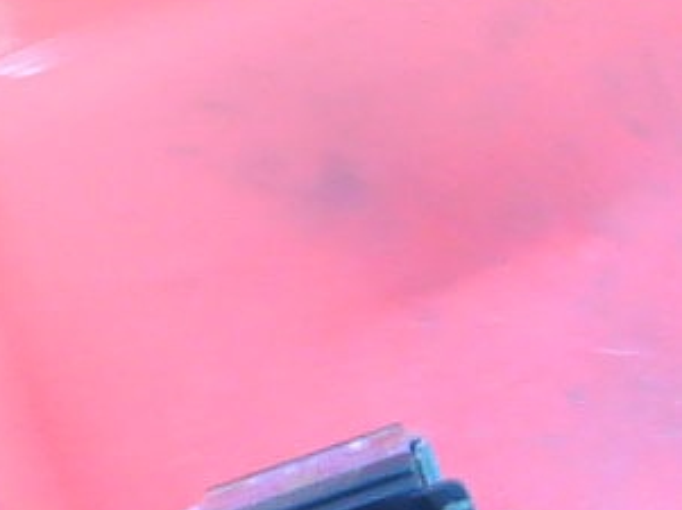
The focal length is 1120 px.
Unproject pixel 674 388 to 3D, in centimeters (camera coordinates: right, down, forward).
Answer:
(8.6, 3.5, 29.0)

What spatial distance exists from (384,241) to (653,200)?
0.072 metres

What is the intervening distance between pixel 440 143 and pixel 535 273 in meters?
0.042

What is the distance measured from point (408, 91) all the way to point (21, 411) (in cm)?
13.1

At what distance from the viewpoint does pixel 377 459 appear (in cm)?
12.8

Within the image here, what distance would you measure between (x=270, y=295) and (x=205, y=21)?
0.077m

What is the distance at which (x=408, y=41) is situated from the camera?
30.5 cm

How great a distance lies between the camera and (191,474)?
0.279m

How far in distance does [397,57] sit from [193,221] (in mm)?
70

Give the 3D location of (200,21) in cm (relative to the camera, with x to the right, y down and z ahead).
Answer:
(-3.8, -6.2, 30.4)

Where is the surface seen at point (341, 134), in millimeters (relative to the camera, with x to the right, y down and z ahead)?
(0, -32, 299)

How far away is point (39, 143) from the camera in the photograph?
295 mm

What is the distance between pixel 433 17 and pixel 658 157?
0.071 metres

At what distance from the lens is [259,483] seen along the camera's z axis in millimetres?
135

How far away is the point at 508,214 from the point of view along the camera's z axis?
296mm

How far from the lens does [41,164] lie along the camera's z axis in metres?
0.294

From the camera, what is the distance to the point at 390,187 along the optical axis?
0.297m

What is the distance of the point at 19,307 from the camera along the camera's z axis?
286 mm
